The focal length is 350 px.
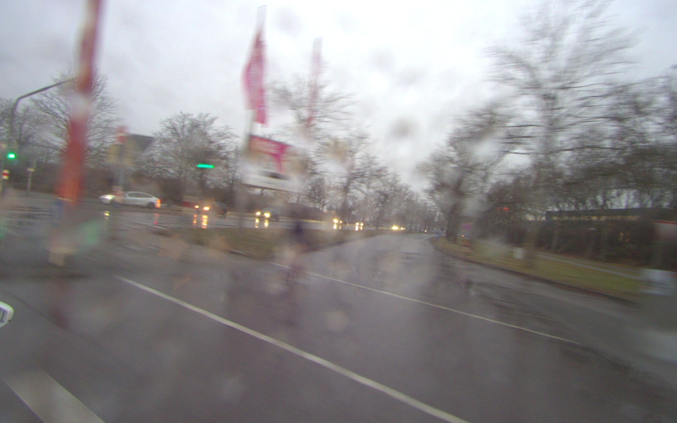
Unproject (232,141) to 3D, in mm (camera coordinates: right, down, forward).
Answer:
(-13429, -9602, 43490)

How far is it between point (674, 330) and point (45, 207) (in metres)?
14.0

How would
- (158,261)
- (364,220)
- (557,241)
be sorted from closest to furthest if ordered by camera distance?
(158,261) → (364,220) → (557,241)

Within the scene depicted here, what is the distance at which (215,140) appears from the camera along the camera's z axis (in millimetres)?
42488

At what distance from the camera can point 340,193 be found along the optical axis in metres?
38.2

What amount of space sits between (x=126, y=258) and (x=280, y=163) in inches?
372

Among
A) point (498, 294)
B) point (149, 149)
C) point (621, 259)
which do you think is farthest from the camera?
point (621, 259)

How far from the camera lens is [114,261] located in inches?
301

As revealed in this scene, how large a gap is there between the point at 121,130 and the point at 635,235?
48.7 m

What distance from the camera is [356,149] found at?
37.2m

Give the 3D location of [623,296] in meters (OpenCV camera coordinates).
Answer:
(11.01, 2.82, 13.50)

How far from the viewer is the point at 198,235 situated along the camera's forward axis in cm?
1420

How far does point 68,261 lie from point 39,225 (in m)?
0.88

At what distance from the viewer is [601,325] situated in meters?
7.32

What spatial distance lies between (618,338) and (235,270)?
8086mm

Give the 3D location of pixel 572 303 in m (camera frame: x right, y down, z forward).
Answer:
(6.74, 2.31, 10.11)

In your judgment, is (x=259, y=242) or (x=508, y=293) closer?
(x=508, y=293)

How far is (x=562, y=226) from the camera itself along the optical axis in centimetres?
5797

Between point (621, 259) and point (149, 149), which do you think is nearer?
point (149, 149)

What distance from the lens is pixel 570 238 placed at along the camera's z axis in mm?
56503

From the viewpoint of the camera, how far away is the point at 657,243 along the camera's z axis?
33190 mm

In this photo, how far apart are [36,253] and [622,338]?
10.8 meters

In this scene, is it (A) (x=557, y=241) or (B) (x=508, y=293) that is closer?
(B) (x=508, y=293)
